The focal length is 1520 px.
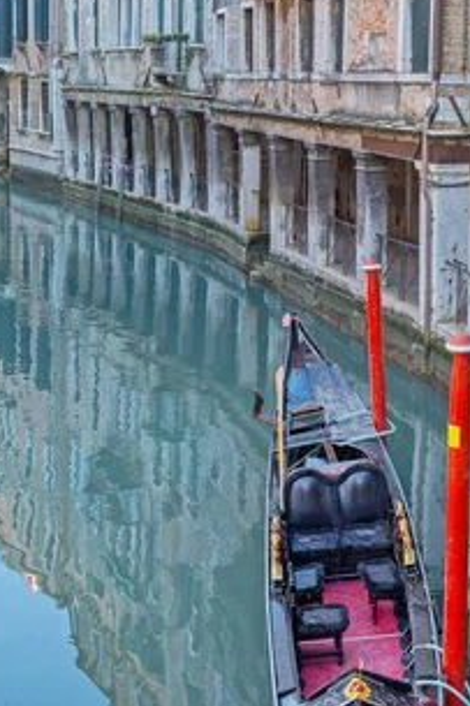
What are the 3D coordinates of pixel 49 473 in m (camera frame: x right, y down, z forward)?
(-1.71, 1.11, 13.91)

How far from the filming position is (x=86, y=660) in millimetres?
9503

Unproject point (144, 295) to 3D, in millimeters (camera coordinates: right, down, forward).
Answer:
(-1463, -935, 24571)

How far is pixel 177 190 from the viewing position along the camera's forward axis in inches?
1299

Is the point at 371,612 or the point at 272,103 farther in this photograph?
the point at 272,103

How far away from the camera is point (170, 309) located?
23124 millimetres

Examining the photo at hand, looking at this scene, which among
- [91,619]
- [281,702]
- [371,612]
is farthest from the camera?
[91,619]

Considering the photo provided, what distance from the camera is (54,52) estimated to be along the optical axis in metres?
42.4

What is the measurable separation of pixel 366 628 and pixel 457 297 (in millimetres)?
8590

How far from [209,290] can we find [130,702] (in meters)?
16.3

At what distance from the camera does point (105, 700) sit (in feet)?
29.2

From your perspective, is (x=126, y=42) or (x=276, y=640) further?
(x=126, y=42)

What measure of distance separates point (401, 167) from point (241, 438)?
733 centimetres

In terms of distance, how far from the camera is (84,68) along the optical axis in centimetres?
3913

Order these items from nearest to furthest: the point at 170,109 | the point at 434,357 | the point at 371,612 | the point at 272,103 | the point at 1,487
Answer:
the point at 371,612, the point at 1,487, the point at 434,357, the point at 272,103, the point at 170,109

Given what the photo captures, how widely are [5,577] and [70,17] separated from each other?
105 ft

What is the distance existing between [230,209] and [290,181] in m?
4.48

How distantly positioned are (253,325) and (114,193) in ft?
55.3

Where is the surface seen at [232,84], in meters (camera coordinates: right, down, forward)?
(-0.05, -4.68, 26.72)

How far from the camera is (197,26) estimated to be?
2982 centimetres

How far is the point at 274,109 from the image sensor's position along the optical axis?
2372cm

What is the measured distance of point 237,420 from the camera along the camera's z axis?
16.0 m
